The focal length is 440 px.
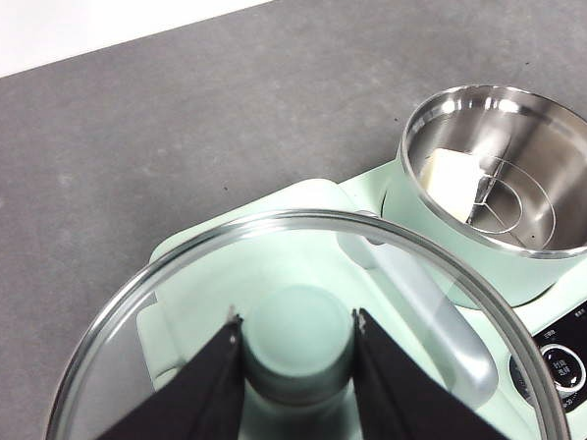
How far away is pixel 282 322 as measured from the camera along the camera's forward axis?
110 mm

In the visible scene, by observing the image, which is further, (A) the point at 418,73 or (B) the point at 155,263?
(A) the point at 418,73

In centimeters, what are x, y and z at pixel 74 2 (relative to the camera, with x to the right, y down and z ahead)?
(-25.9, -25.7, 53.2)

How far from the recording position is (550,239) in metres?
0.355

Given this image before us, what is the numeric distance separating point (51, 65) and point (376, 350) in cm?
61.1

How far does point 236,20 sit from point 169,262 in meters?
0.551

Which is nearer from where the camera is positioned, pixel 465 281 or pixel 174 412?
pixel 174 412

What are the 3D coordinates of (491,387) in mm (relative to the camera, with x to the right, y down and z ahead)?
(113, 96, 255)

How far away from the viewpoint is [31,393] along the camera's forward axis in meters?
0.349

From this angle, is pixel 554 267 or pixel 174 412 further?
pixel 554 267

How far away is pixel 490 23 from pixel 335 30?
0.230m

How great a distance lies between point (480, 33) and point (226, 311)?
559 millimetres

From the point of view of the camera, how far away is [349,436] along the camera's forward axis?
114 millimetres

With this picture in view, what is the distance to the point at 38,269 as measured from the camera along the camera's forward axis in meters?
0.408

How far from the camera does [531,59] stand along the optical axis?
0.605m

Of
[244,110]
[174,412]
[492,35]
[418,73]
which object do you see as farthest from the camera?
[492,35]

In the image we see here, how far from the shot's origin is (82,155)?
48.5 centimetres

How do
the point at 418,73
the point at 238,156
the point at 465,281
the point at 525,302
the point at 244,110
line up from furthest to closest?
the point at 418,73
the point at 244,110
the point at 238,156
the point at 525,302
the point at 465,281

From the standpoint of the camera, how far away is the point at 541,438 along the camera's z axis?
0.141 metres

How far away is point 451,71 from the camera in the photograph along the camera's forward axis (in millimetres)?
585

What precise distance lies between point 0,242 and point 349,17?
525 millimetres

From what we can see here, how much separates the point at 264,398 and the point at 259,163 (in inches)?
15.52

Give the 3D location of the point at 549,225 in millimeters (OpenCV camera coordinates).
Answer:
(207, 4, 360)
